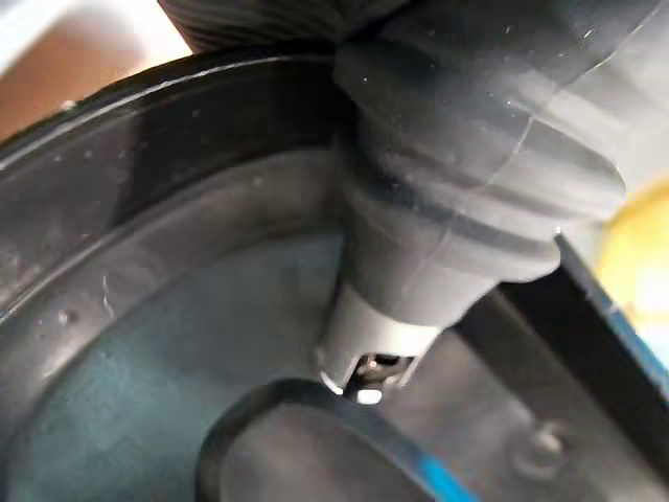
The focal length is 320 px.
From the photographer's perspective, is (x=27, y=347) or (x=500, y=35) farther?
(x=27, y=347)

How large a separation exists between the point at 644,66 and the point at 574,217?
0.109 ft

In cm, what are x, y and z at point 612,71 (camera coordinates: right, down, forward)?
(5.8, -4.0, 6.7)

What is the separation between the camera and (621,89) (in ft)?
0.25

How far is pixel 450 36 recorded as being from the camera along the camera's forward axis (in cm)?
7.0

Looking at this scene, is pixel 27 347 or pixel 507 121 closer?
pixel 507 121

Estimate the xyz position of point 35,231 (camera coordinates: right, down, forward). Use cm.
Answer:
(-9.0, -0.8, 9.1)

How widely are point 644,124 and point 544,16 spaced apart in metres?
0.04

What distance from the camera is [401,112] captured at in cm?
6.3

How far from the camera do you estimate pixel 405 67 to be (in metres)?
0.07

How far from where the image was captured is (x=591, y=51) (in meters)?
0.06

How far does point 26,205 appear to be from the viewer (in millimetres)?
85

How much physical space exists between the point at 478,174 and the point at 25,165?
10.7cm

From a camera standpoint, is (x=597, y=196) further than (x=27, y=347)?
No

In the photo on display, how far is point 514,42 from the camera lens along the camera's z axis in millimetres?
72

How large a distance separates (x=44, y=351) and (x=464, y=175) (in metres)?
0.14

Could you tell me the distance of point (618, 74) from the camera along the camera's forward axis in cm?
6.7

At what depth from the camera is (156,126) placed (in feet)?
0.33

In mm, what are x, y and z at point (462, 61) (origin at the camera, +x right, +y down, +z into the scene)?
(27, -45, 71)

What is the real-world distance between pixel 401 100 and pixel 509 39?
33 millimetres

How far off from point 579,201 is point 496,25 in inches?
1.73
